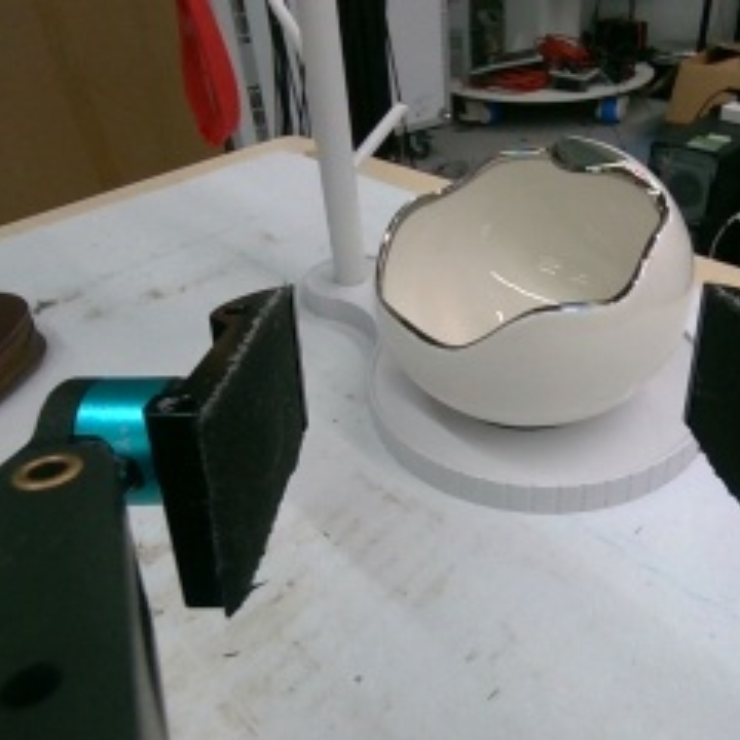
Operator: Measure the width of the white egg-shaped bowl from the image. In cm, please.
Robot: about 12.2 centimetres
